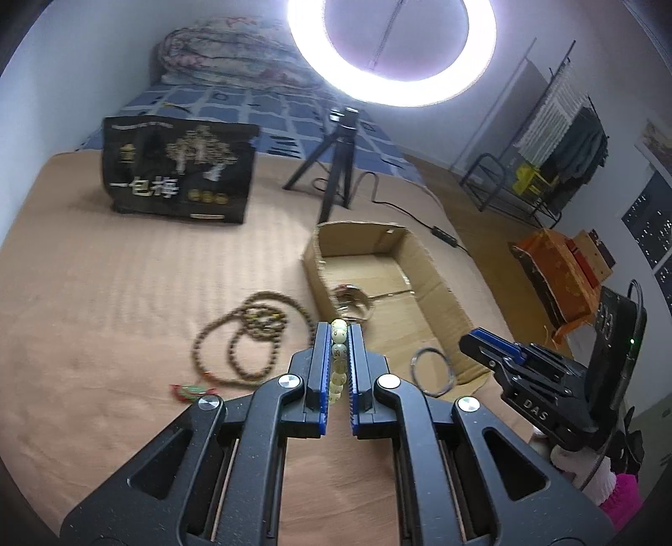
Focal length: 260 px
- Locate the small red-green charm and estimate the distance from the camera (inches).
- (190, 392), 7.9 inches
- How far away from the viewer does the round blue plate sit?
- I can't spot any round blue plate.
